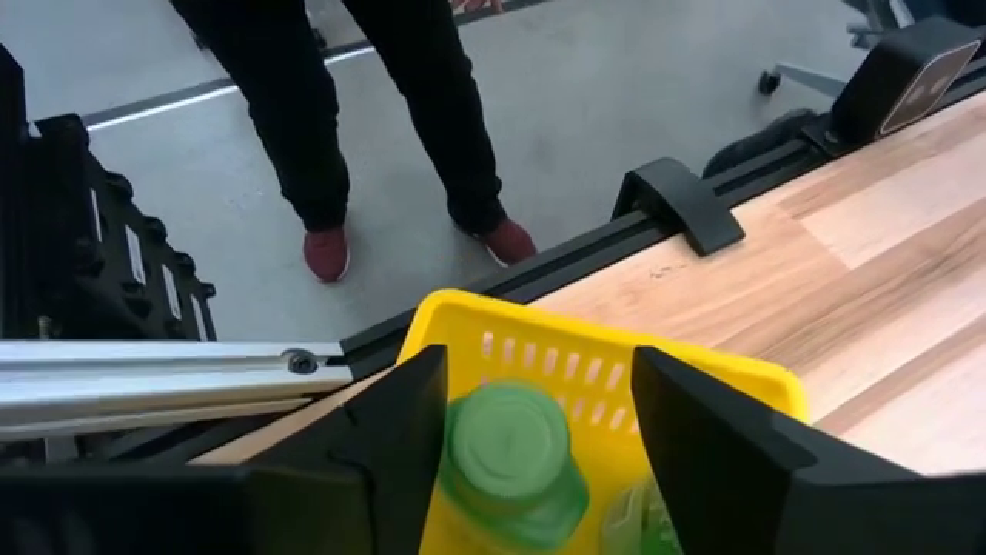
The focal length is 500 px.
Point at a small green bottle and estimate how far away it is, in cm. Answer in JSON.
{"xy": [512, 480], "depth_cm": 9.0}
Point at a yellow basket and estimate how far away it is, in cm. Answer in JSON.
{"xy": [512, 341], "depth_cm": 15.1}
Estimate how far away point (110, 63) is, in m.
1.692
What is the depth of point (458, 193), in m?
1.203
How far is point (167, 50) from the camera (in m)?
1.736
